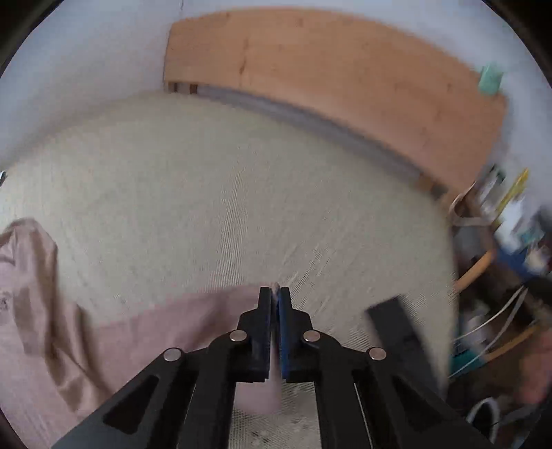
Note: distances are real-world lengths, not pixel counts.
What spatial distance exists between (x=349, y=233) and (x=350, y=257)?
4.9 cm

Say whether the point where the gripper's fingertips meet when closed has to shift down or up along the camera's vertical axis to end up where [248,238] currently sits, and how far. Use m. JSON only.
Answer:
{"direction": "up", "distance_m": 0.035}

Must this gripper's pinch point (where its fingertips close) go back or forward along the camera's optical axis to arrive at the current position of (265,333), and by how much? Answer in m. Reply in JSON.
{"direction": "back", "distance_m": 0.050}

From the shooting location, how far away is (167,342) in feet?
0.508

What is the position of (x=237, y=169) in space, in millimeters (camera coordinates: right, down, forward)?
(-65, -131, 383)

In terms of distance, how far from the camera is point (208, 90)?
804 millimetres

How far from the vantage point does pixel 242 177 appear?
0.368 meters

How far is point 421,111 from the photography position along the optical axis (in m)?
0.405

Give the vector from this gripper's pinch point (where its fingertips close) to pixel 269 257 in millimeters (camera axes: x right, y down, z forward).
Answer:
(-3, -11, 132)

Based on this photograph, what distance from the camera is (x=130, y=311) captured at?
17.9 centimetres

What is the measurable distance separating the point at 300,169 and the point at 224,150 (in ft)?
0.564

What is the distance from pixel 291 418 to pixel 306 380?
137 mm

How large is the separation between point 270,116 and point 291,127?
0.116 m

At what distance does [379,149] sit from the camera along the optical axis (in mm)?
584

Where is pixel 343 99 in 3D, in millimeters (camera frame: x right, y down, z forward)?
(219, -428, 526)

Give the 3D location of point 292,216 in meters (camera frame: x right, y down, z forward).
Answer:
(0.031, -0.033, 0.320)

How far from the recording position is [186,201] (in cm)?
30.1

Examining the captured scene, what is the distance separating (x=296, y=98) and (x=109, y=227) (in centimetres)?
67.0

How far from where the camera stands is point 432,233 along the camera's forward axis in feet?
1.246

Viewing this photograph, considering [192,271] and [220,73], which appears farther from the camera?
[220,73]

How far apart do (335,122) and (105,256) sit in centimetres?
69.9

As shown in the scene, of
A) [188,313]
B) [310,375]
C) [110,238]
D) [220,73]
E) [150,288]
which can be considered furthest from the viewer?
[220,73]

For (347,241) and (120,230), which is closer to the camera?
(120,230)

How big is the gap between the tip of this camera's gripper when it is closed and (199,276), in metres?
0.126

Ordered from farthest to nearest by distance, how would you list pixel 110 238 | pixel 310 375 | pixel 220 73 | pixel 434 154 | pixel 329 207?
pixel 220 73 > pixel 434 154 > pixel 329 207 > pixel 110 238 > pixel 310 375

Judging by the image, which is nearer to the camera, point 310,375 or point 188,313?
point 310,375

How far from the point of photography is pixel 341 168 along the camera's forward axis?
471mm
